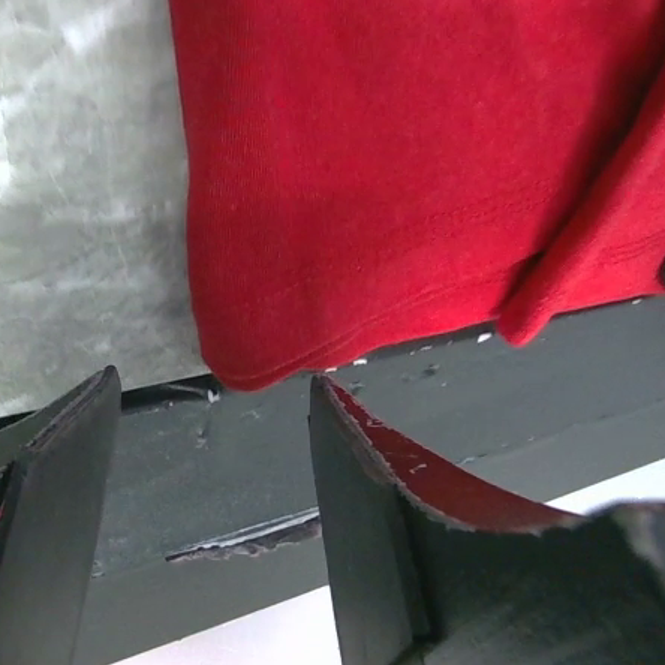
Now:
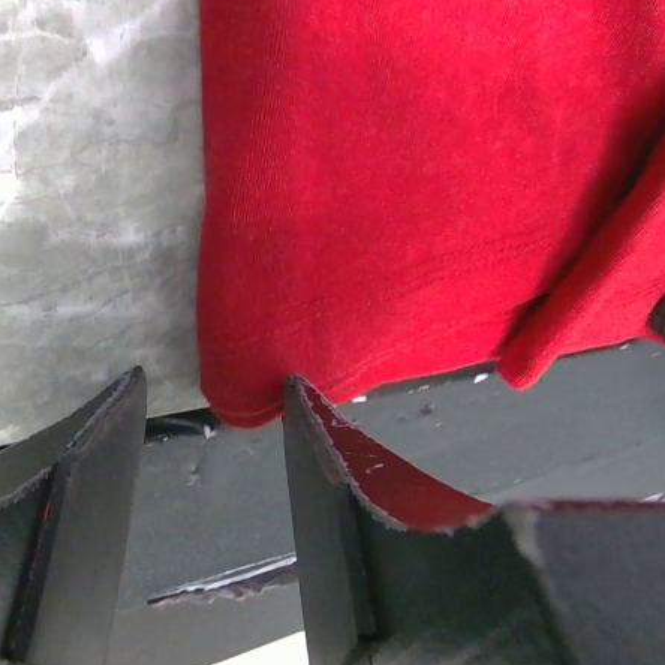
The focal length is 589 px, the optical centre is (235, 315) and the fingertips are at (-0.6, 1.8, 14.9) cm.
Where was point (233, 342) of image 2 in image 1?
[226, 310]
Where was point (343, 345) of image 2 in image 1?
[337, 308]
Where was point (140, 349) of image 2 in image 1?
[139, 320]
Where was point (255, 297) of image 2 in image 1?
[243, 266]
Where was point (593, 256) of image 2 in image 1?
[588, 211]
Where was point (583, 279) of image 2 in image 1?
[577, 234]
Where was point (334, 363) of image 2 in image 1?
[329, 326]
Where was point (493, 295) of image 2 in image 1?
[487, 255]
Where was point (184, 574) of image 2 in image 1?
[200, 532]
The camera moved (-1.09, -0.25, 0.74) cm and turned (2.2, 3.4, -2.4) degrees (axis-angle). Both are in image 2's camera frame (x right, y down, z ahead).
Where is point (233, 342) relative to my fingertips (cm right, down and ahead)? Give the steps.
In image 1: (226, 310)
Lens distortion: small
With the camera's turn undone = (226, 310) rotated by (-2.2, -3.4, 2.4) degrees = (191, 332)
Parallax in x = 191 - 233 = -42 px
Pixels from centre = 191 - 235 = -44 px
Depth = (focal length * move right - pixels from centre * move ahead) / parallax = (589 * (-1.09) - (-44) * 0.74) / (-42) = (-642.01 - (-32.56)) / (-42) = -609.45 / (-42) = 14.5 cm
Right of the camera = (x - centre x) * depth / focal length = (233 - 235) * 14.5 / 589 = 0.0 cm
Down from the camera = (y - centre y) * depth / focal length = (342 - 315) * 14.5 / 589 = 0.7 cm
Offset = (right, down, depth) - fingertips = (0.0, 0.7, 14.5) - (-0.6, 1.8, 14.9) = (0.6, -1.1, -0.4) cm
Between the fingers? maybe
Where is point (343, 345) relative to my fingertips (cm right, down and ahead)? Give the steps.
In image 1: (337, 308)
Lens distortion: small
With the camera's turn undone = (337, 308) rotated by (-2.2, -3.4, 2.4) degrees = (301, 334)
Parallax in x = 301 - 343 = -42 px
Pixels from centre = 301 - 235 = 66 px
Depth = (focal length * move right - pixels from centre * move ahead) / parallax = (589 * (-1.09) - 66 * 0.74) / (-42) = (-642.01 - 48.84) / (-42) = -690.85 / (-42) = 16.4 cm
Right of the camera = (x - centre x) * depth / focal length = (343 - 235) * 16.4 / 589 = 3.0 cm
Down from the camera = (y - centre y) * depth / focal length = (345 - 315) * 16.4 / 589 = 0.8 cm
Offset = (right, down, depth) - fingertips = (3.0, 0.8, 16.4) - (-0.6, 1.8, 14.9) = (3.6, -1.0, 1.5) cm
Between the fingers? no
